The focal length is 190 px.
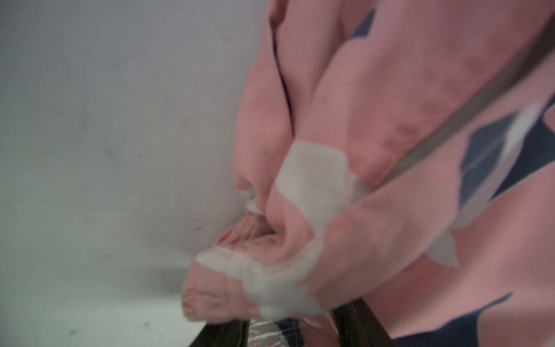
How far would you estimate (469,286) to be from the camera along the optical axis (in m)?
0.084

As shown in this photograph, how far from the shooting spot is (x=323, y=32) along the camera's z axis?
5.8 cm

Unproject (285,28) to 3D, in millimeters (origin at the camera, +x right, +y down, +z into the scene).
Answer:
(1, -41, 58)

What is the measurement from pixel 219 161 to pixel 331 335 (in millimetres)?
88

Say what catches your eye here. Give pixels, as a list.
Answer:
- shorts (390, 150)

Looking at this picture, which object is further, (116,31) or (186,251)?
(186,251)

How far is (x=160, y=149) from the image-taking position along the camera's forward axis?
6.5cm

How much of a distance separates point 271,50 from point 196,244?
0.245 feet

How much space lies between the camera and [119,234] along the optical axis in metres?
0.070

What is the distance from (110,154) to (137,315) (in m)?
0.068

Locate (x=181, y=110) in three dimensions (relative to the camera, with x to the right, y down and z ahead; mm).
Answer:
(-33, -19, 63)

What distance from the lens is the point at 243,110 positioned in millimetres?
65

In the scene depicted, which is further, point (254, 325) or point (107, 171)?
point (254, 325)

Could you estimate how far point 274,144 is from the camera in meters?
0.065

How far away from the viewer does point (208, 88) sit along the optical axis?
0.063 metres

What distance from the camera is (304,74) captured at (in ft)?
0.199

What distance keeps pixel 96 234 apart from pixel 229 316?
53 mm
